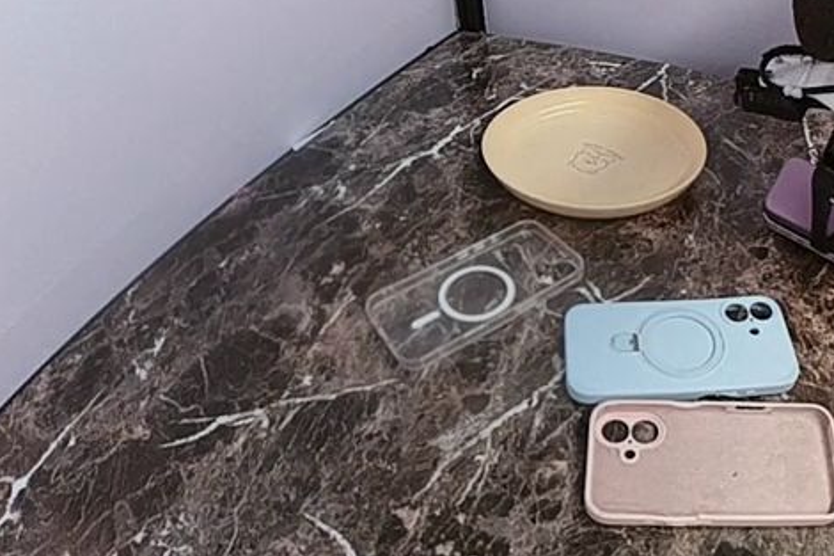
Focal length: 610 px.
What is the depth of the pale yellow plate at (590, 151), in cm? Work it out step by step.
Actual size ≈ 19.4 cm
Opposite edges: (483, 152), (705, 152)
Apparent size = 705 − 483 = 222 px
Distance from the camera = focal length × actual size / apparent size = 610 × 19.4 / 222 = 53.3 cm
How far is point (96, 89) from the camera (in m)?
0.447
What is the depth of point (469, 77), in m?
0.695
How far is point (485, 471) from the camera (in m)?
0.337
